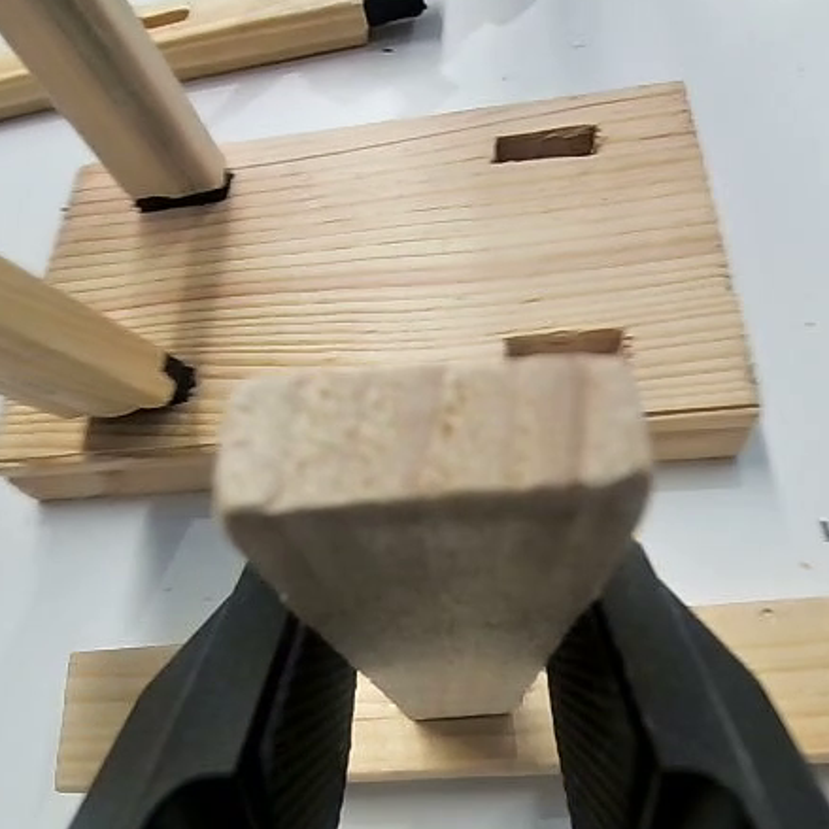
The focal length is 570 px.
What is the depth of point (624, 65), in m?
0.243
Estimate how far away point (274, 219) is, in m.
0.190
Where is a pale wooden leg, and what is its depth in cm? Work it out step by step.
Position in the image: (82, 42)
Opposite edges: (62, 112), (152, 44)
Size in the image = √((152 − 62)² + (112 − 44)²) = 113 px
Real size ≈ 3.5 cm
Depth = focal length × real size ÷ size in the image = 570 × 3.5 ÷ 113 = 17.7 cm
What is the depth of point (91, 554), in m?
0.176
